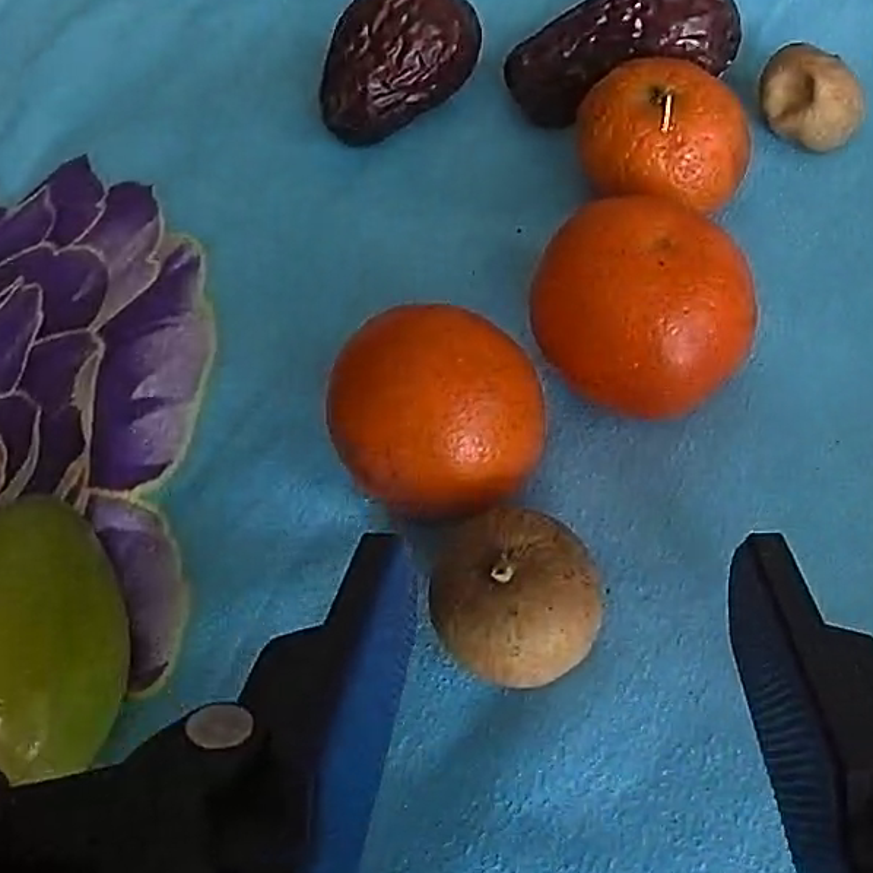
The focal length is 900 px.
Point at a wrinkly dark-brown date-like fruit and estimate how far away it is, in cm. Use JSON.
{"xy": [669, 6], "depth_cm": 18.9}
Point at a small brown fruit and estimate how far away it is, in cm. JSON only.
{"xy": [514, 586], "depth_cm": 12.0}
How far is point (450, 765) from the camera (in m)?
0.12
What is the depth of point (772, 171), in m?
0.19
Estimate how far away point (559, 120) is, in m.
0.20
